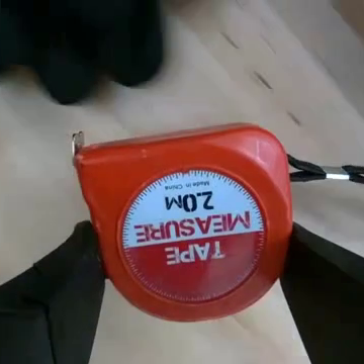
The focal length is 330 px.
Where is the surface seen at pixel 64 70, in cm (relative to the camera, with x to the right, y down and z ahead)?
(-4.3, -4.1, 11.7)

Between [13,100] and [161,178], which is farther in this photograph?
[13,100]

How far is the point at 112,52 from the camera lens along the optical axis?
0.117 metres

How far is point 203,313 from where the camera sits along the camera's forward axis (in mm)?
99

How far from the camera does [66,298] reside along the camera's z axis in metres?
0.068

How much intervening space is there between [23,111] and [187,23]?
0.080 metres

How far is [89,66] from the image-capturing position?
0.121 metres

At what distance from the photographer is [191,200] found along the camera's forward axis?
9.0cm

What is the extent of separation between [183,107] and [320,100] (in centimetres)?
5.4

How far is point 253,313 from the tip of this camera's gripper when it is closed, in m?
0.070

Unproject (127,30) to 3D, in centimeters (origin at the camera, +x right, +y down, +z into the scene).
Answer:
(-1.9, -5.3, 11.2)

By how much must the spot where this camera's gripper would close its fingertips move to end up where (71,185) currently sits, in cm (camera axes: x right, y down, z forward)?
(-5.5, -1.7, 3.9)

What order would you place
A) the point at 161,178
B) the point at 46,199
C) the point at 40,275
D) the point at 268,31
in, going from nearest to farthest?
the point at 40,275, the point at 161,178, the point at 268,31, the point at 46,199

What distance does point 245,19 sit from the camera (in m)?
0.129

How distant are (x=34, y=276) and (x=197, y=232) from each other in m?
0.044

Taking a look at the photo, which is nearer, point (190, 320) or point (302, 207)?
point (190, 320)

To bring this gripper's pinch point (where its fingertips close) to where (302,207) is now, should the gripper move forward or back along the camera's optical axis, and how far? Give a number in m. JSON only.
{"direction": "forward", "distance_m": 0.034}

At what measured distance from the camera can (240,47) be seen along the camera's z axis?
5.16 inches

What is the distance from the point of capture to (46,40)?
0.112 metres

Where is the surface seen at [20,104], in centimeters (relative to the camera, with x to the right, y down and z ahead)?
(-7.2, -3.4, 14.2)

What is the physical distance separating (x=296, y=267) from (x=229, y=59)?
0.084m

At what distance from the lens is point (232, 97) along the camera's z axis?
0.445 feet

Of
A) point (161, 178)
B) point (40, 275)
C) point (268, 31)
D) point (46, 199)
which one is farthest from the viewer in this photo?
point (46, 199)

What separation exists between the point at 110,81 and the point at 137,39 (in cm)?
2.7

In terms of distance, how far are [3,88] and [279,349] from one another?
0.176 meters

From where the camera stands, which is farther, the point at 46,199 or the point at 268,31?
the point at 46,199

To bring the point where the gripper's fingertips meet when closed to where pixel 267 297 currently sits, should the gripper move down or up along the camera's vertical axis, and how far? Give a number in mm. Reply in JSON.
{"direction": "down", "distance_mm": 35}
